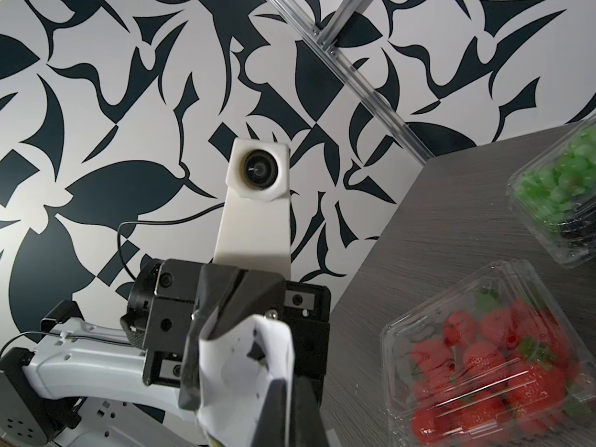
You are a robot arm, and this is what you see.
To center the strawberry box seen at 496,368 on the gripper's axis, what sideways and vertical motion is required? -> 19.7 cm right, then 17.9 cm down.
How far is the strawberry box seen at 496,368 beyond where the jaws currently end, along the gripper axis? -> Roughly 15.4 cm.
